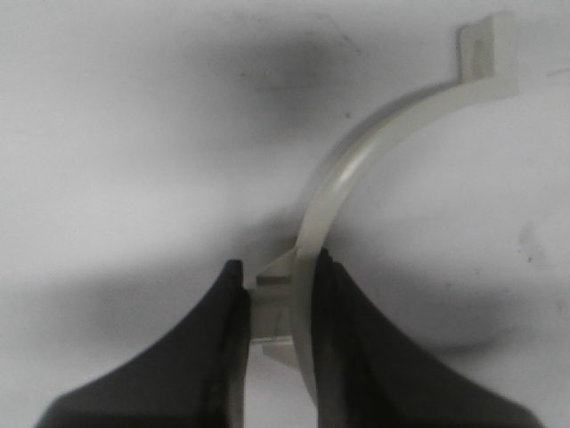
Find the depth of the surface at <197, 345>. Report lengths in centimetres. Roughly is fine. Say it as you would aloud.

eight centimetres

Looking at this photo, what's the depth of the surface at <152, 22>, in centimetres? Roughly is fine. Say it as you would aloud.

twelve centimetres

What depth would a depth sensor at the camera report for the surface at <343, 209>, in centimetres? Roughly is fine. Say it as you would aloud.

thirteen centimetres

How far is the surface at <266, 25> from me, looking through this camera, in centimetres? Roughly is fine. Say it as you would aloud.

twelve centimetres

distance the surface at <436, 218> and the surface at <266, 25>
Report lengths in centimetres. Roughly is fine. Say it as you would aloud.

eight centimetres

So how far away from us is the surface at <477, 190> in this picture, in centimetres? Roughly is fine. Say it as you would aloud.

fourteen centimetres

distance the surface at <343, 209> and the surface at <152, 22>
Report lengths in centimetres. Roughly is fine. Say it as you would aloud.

eight centimetres

